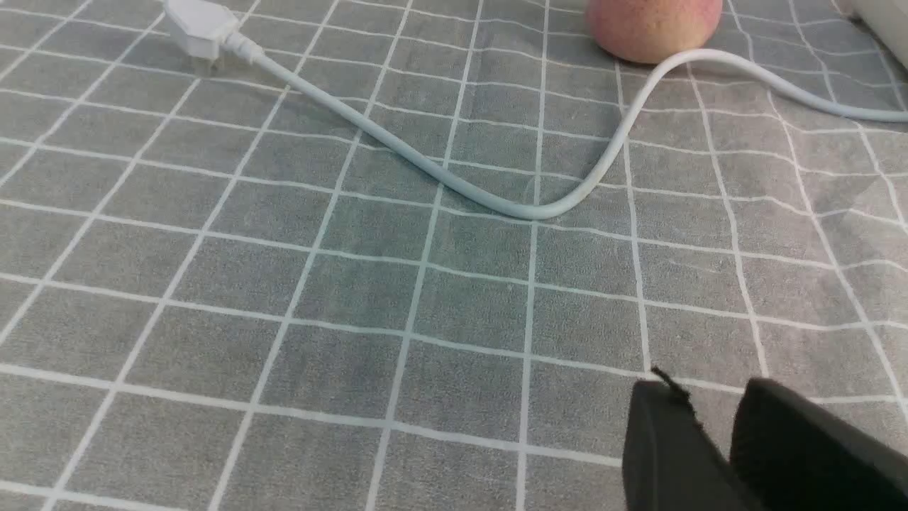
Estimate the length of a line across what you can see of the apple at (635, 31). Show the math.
Physical span ≈ 7.2 cm
Opposite edges: (590, 31), (713, 31)
Span in pixels = 713 - 590 = 123 px
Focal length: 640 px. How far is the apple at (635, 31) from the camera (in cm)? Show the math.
Depth = focal length * physical span / span in pixels = 640 * 7.2 / 123 = 37.5 cm
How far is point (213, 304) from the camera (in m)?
0.230
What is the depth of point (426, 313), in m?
0.243
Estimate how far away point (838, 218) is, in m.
0.327
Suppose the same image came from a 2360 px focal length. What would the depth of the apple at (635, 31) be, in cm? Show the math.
Depth = focal length * physical span / span in pixels = 2360 * 7.2 / 123 = 138.1 cm
